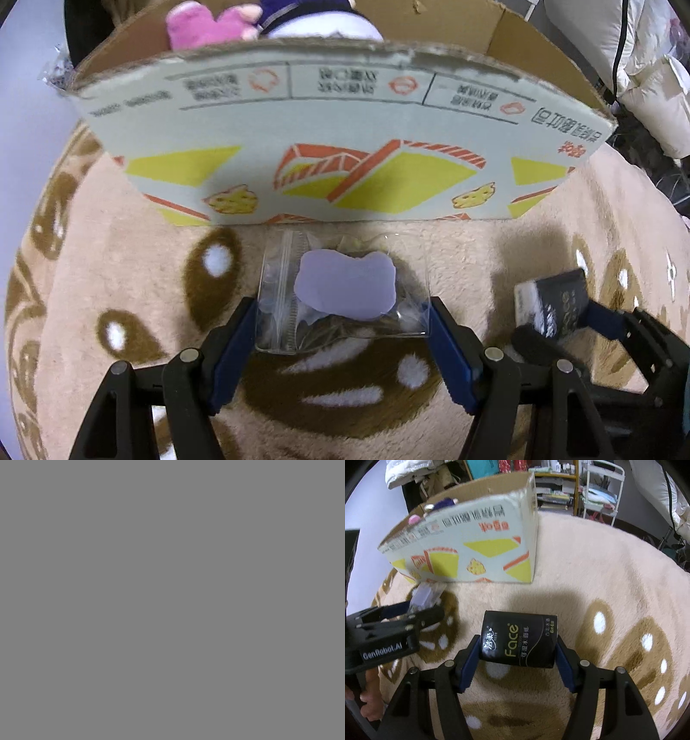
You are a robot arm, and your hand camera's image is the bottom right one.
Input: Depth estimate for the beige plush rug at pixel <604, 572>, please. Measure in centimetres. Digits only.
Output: 15.7
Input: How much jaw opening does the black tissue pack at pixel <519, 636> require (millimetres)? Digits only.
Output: 44
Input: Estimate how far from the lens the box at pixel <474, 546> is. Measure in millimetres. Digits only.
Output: 114
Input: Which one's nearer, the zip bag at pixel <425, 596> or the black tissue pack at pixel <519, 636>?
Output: black tissue pack
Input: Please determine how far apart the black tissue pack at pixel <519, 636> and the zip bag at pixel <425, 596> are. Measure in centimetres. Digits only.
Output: 13.2
